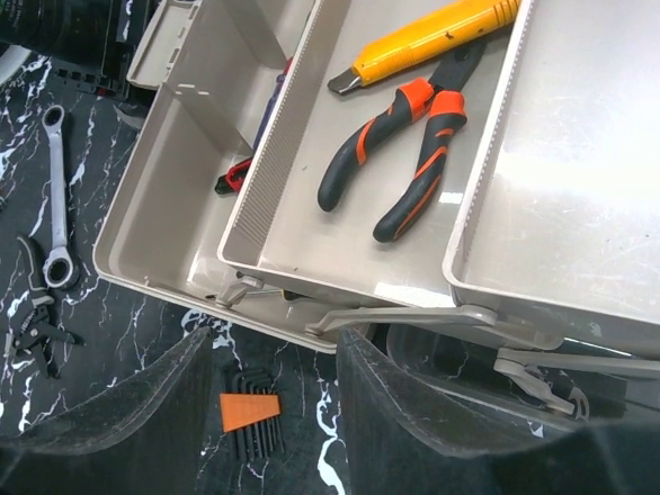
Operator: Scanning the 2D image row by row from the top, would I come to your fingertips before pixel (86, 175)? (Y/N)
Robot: N
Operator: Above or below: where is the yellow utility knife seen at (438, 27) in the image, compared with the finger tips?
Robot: above
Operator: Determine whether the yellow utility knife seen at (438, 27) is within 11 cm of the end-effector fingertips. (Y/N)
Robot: N
